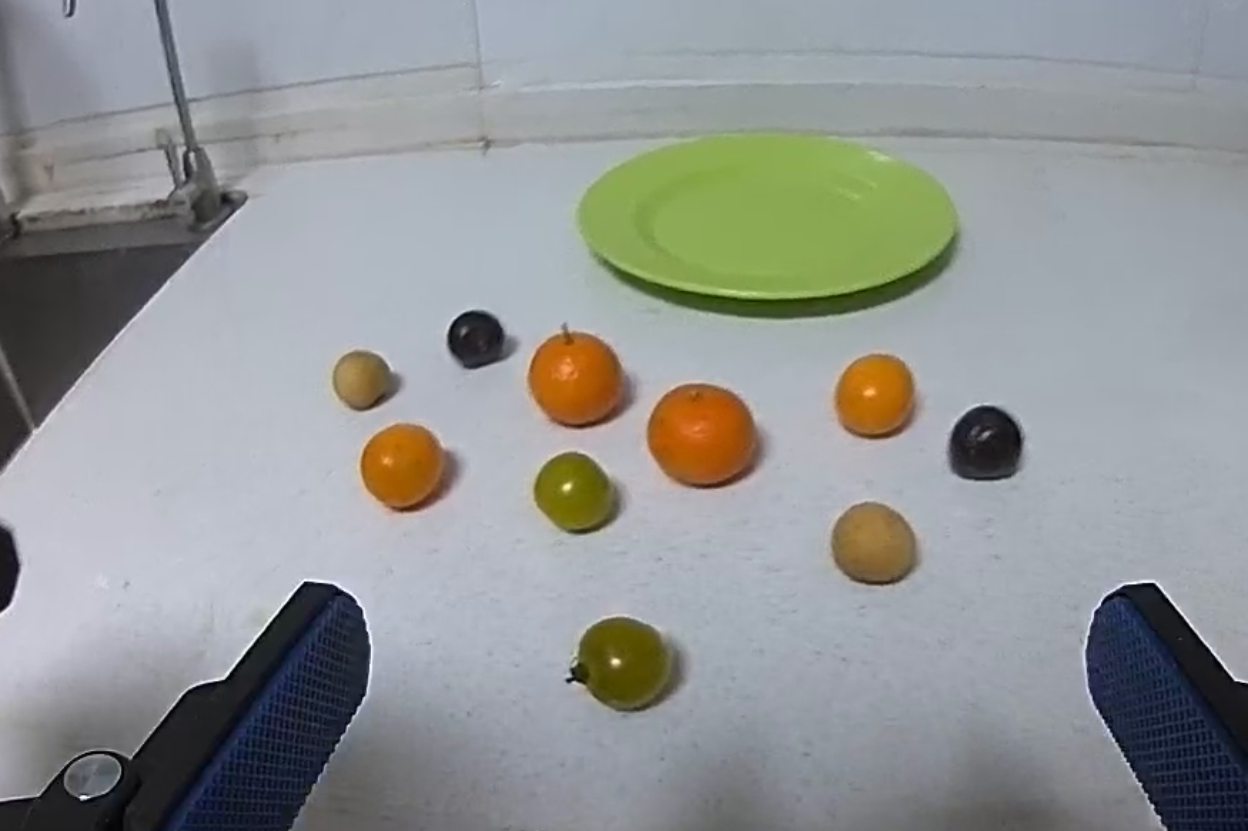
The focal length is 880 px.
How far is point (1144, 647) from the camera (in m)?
0.090
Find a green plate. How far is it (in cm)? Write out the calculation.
Location: (733, 213)
Opposite edges: (578, 217), (956, 217)
Apparent size = 956 − 578 = 378 px
Actual size ≈ 21.8 cm
Distance from the camera = focal length × actual size / apparent size = 880 × 21.8 / 378 = 50.8 cm
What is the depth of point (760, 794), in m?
0.224
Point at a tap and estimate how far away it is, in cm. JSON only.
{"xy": [196, 180], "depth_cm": 57.2}
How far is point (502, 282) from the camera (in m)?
0.475
